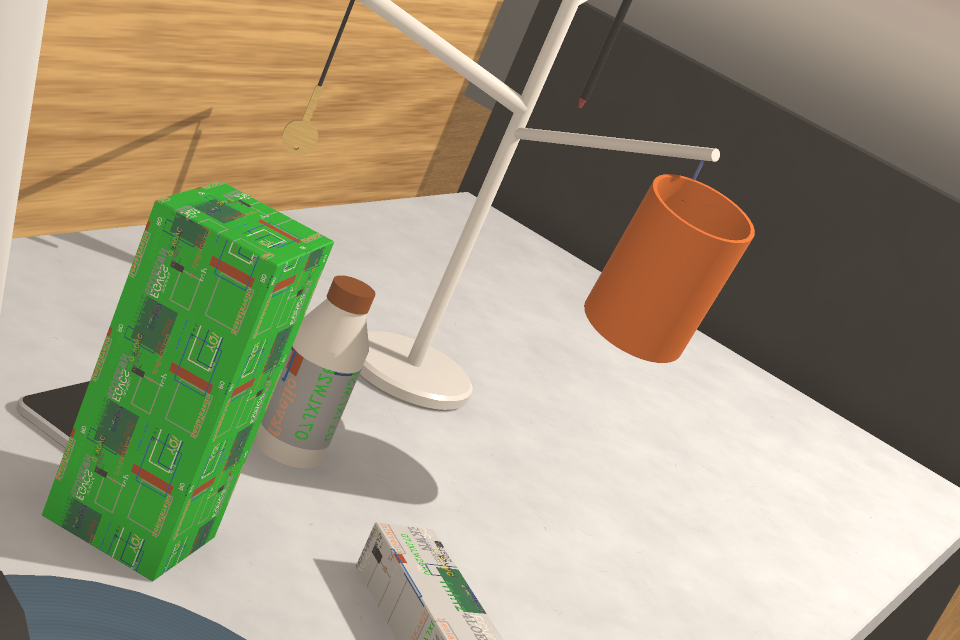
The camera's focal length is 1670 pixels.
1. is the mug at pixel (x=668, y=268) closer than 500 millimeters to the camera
No
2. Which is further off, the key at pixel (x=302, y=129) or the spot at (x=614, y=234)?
spot at (x=614, y=234)
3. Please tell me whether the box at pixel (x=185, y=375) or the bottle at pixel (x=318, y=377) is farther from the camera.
bottle
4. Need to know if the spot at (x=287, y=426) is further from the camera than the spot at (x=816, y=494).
No
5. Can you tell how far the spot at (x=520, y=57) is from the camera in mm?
1835
